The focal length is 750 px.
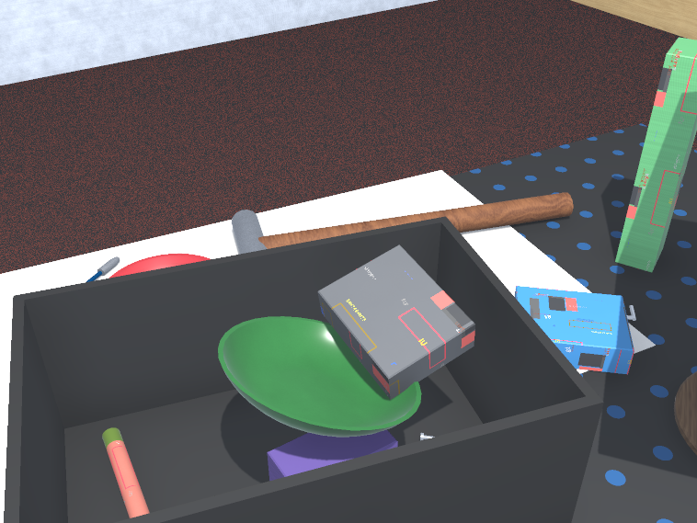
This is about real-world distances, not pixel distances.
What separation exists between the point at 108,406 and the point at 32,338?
0.296 ft

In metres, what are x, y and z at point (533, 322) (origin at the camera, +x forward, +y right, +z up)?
(0.456, 0.112, -0.037)

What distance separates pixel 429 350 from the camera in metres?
0.454

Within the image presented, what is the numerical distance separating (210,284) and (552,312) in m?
0.280

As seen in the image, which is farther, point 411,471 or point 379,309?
point 379,309

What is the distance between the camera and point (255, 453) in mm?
522

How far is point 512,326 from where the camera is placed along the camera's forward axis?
47.2cm

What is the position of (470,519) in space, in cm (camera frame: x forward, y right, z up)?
(42.2, 6.8, -14.5)

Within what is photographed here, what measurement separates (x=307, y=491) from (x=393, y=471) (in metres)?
0.044

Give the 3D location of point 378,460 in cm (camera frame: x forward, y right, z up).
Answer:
(36.9, 1.5, -9.8)

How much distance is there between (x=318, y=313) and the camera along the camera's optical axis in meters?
0.560

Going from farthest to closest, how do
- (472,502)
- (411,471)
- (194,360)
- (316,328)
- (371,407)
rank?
(194,360) > (316,328) > (371,407) > (472,502) > (411,471)

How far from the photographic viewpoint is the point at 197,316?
525 mm

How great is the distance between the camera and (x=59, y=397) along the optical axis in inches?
20.65

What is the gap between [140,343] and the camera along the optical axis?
52.2 centimetres

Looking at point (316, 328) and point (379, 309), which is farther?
point (316, 328)

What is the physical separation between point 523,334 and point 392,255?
101 millimetres

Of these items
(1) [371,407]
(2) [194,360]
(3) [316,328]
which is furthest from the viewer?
(2) [194,360]

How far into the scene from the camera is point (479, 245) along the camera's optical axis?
2.430 feet

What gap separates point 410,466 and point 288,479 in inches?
2.45

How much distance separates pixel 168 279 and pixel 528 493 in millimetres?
262

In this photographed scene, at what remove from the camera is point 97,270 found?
698 millimetres
